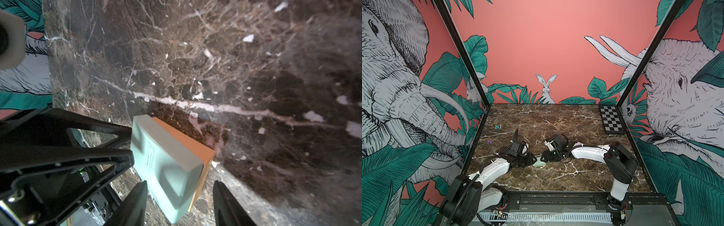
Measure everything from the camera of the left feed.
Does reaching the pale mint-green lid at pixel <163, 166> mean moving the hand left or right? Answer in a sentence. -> Relative to my fingers, the pale mint-green lid at pixel <163, 166> is on my left.
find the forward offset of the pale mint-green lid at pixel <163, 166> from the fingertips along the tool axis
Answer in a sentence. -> Projected onto the approach axis, the distance from the fingertips to the pale mint-green lid at pixel <163, 166> comes to 0.9 cm.
